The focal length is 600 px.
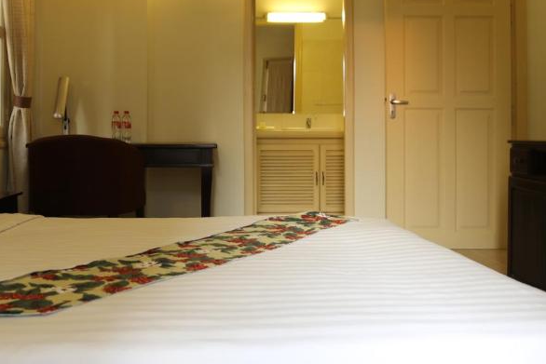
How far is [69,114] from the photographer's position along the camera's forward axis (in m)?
4.28

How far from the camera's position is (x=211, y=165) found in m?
4.06

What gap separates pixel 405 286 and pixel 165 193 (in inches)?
137

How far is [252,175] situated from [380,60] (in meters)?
1.29

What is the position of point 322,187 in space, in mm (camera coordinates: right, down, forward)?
(420, 41, 5223)

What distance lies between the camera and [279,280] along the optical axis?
128 centimetres

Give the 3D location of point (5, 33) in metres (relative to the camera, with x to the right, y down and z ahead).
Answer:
(-1.78, -0.98, 3.78)

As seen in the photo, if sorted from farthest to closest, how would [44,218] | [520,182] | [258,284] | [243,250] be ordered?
[520,182] → [44,218] → [243,250] → [258,284]

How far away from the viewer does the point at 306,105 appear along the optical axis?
5.73 meters

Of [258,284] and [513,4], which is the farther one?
[513,4]

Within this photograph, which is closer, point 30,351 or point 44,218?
point 30,351

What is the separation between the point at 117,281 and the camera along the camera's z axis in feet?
4.10

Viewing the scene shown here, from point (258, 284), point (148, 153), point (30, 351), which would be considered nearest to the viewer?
point (30, 351)

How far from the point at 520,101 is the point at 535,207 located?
1.69 meters

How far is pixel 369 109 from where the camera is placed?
449cm

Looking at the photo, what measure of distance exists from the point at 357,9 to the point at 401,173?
1256mm

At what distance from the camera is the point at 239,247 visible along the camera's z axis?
5.53ft

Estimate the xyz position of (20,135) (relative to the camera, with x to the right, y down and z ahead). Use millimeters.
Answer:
(-1702, -310, 3899)

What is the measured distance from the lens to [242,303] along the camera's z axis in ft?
3.66

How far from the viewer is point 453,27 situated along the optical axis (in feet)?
14.5

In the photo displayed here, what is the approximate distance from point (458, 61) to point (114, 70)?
2.51 m

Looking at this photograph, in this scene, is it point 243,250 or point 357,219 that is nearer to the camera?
point 243,250

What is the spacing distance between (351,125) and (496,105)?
3.42 feet
